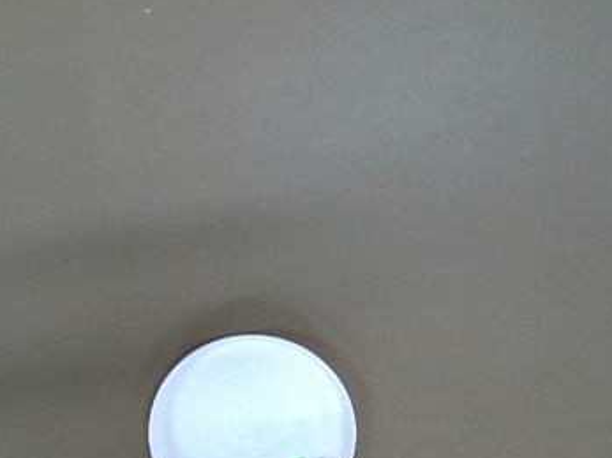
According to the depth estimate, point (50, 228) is 590mm from the camera.
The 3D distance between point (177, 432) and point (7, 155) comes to 285mm.
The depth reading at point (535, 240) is 609mm.
